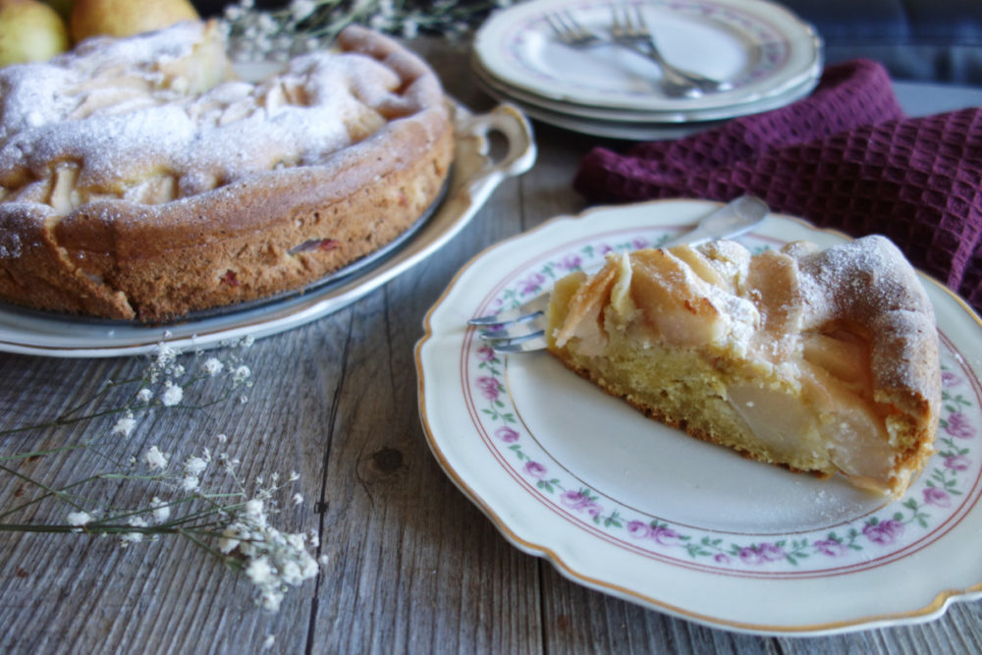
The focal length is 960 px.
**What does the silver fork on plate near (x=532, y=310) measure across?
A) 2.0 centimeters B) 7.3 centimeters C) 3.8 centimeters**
A) 2.0 centimeters

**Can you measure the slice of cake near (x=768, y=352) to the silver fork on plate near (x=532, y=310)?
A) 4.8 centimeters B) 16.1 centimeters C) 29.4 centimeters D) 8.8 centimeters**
D) 8.8 centimeters

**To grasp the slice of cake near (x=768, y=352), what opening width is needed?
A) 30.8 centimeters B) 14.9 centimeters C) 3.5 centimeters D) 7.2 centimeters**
D) 7.2 centimeters

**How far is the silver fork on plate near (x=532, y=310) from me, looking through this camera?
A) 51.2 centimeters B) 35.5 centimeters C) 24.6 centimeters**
B) 35.5 centimeters

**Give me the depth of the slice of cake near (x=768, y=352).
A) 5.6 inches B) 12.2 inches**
B) 12.2 inches

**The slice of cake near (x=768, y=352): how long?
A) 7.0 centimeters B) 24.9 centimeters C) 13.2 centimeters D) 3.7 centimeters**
C) 13.2 centimeters

